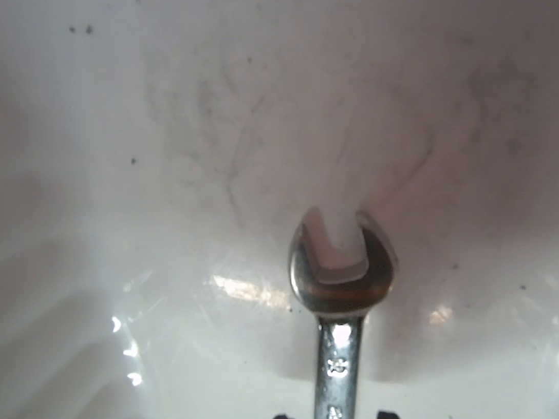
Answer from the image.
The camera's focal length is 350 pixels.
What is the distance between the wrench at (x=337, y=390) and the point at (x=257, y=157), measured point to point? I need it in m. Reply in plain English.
The distance of the wrench at (x=337, y=390) from the point at (x=257, y=157) is about 0.072 m.
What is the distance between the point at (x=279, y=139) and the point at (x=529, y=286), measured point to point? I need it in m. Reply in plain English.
The distance of the point at (x=279, y=139) from the point at (x=529, y=286) is about 0.077 m.
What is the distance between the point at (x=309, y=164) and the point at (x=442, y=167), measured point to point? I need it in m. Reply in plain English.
The distance of the point at (x=309, y=164) from the point at (x=442, y=167) is about 0.032 m.
